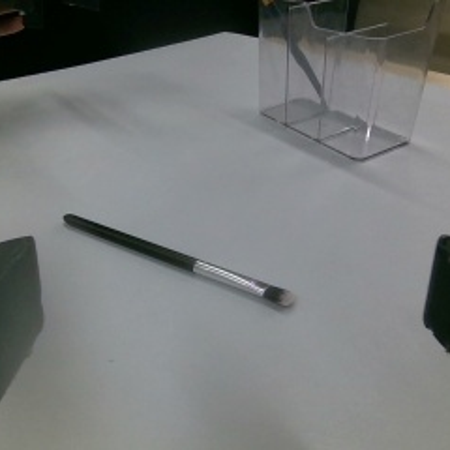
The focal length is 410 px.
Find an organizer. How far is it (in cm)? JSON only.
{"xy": [344, 60], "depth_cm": 27.0}
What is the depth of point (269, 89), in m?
0.36
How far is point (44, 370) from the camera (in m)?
0.18
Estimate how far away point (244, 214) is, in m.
0.26
